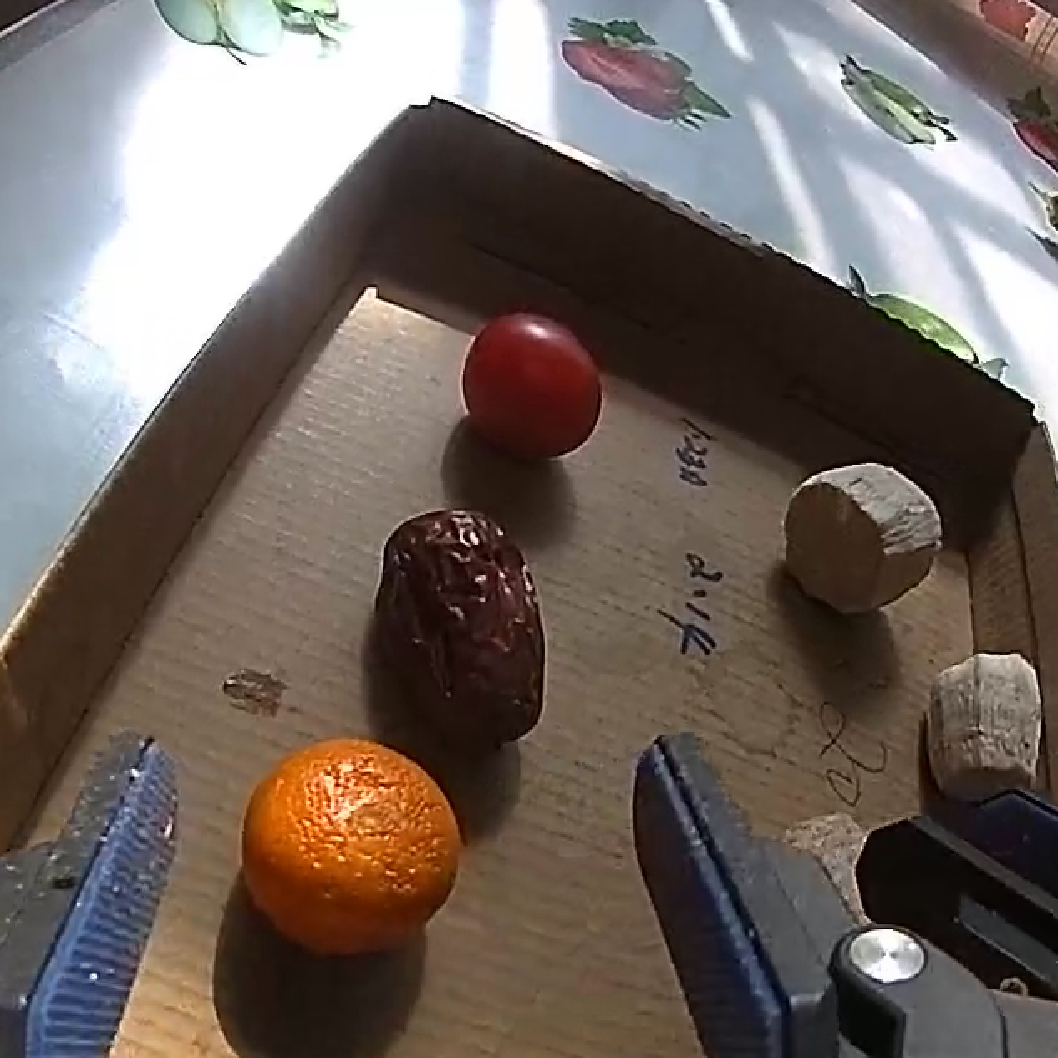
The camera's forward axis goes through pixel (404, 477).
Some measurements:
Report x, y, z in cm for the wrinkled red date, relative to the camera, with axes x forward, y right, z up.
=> (17.7, 0.8, -2.1)
